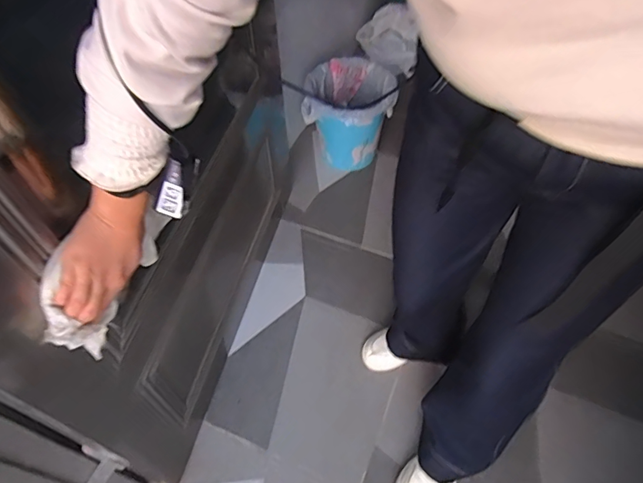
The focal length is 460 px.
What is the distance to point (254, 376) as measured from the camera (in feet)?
3.761

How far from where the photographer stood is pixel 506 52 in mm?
236

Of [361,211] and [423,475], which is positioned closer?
[423,475]

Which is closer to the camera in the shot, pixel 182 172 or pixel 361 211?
pixel 182 172

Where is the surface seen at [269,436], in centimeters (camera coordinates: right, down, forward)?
(-11.9, 44.7, 105.6)

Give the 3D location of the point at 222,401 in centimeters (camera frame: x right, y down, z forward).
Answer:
(-23.7, 38.3, 110.4)

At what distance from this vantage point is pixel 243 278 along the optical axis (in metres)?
1.201

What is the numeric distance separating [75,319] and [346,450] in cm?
73.9

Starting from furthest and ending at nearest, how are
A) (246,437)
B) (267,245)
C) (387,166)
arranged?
(387,166) > (267,245) > (246,437)

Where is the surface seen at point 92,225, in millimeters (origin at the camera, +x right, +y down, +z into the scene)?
(-243, -17, 489)

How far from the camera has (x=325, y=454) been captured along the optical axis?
3.389 feet

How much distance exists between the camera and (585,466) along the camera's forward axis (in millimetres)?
1088

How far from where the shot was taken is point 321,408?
109.0 centimetres

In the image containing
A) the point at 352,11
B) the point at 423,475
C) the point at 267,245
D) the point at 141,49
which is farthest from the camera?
the point at 352,11

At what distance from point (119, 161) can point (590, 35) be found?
37.9cm

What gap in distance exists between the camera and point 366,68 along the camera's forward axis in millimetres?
1443

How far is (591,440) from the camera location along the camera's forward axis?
1.126m

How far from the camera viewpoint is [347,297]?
1241 millimetres

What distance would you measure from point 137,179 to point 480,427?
678 millimetres

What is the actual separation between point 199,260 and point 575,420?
1002 millimetres

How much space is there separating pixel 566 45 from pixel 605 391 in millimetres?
1241

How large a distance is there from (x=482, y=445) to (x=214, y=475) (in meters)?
0.570

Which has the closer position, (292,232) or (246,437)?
(246,437)
